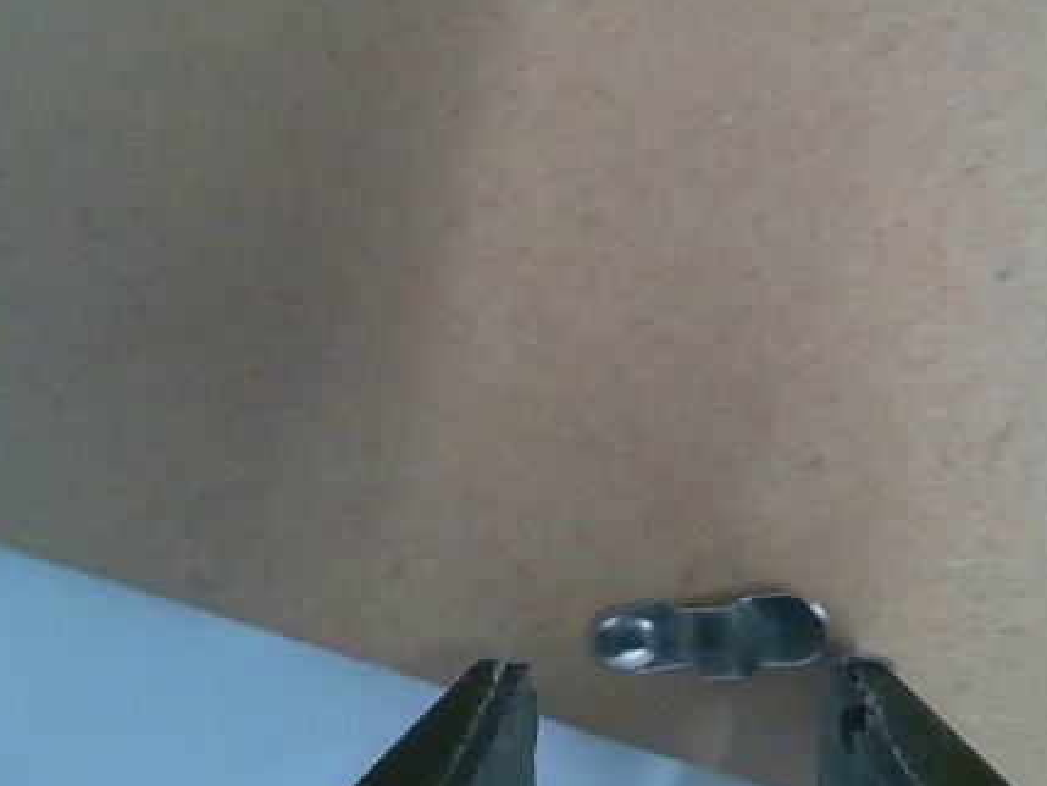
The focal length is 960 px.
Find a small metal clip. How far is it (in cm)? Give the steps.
Position in the image: (774, 630)
Endpoints: (594, 645), (825, 631)
Span in the image = √((825 - 594)² + (645 - 631)²) = 231 px
True span ≈ 2.4 cm
Distance = focal length · true span / span in the image = 960 · 2.4 / 231 = 10.0 cm
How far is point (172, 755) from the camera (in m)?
0.115
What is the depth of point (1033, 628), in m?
0.098
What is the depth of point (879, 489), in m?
0.096
